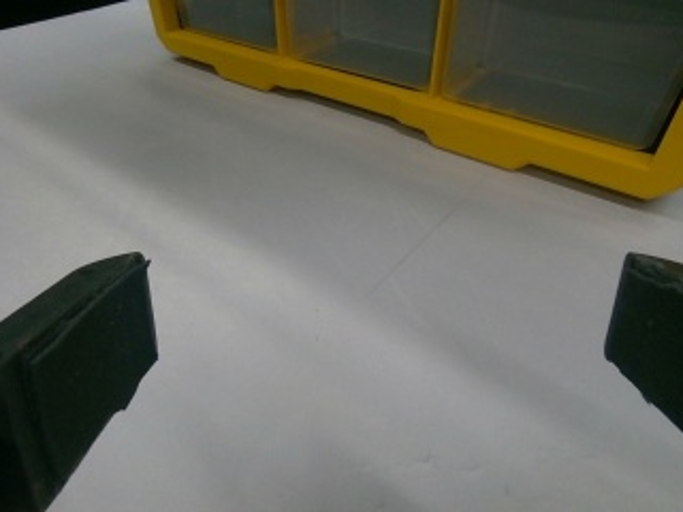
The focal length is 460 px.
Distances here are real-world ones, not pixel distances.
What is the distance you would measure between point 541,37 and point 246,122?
181mm

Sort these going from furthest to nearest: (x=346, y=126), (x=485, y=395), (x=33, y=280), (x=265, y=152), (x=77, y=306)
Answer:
1. (x=346, y=126)
2. (x=265, y=152)
3. (x=33, y=280)
4. (x=485, y=395)
5. (x=77, y=306)

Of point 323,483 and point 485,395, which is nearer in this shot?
point 323,483

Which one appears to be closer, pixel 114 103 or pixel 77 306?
pixel 77 306

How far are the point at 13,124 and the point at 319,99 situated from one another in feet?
0.679

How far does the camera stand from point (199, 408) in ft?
0.491

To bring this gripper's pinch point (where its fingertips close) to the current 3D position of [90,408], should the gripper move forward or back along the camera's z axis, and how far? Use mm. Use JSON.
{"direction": "back", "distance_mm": 42}

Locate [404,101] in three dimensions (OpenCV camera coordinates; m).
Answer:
(0.038, -0.093, 0.278)

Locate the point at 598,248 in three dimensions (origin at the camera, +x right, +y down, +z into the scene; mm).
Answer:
(116, -3, 208)

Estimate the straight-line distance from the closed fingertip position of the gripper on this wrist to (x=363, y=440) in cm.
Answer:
5.6

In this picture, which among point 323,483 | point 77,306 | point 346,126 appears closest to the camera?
point 77,306

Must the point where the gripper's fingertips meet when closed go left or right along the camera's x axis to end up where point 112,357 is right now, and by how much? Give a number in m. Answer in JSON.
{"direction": "left", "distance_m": 0.046}

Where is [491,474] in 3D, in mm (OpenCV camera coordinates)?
(43, 63, 133)

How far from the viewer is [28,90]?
1.149 ft

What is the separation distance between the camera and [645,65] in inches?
8.02

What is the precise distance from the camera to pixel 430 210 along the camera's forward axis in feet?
0.761

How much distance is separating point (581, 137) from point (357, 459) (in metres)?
0.194

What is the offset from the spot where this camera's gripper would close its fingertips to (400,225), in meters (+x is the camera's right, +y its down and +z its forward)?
(0.019, -0.023, 0.110)

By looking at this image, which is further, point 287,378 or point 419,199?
point 419,199

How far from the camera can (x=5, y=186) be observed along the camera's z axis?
0.249 meters

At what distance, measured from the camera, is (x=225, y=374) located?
16.0 centimetres

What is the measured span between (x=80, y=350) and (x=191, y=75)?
0.356 m

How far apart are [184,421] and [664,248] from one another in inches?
8.34

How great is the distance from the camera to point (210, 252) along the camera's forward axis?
20.8 cm

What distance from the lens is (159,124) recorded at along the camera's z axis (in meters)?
0.306

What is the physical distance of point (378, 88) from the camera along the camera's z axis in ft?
0.945
